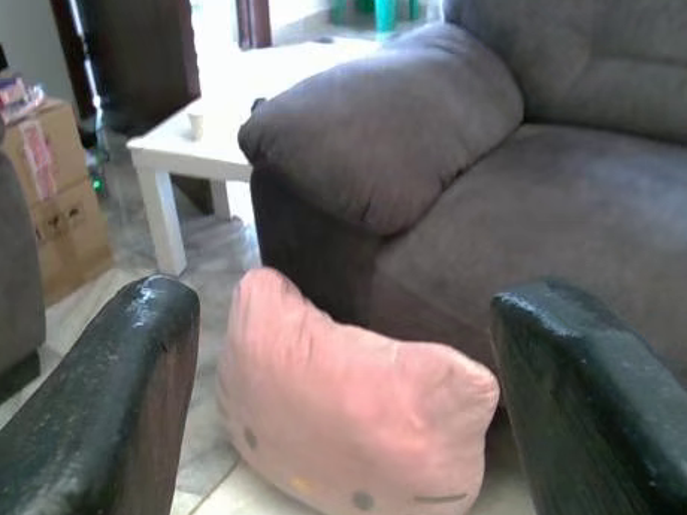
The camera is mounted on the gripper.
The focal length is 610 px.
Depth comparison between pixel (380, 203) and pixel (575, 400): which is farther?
pixel (380, 203)

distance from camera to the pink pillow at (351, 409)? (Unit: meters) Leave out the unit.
0.760

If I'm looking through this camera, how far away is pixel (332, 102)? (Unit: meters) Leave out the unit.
0.802

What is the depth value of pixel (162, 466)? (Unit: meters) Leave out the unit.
0.075

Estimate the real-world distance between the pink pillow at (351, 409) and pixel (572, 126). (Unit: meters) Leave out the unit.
0.625

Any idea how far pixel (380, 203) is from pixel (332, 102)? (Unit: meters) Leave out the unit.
0.158

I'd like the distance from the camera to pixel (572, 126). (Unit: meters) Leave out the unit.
1.044

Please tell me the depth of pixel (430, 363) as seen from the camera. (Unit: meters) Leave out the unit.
0.735

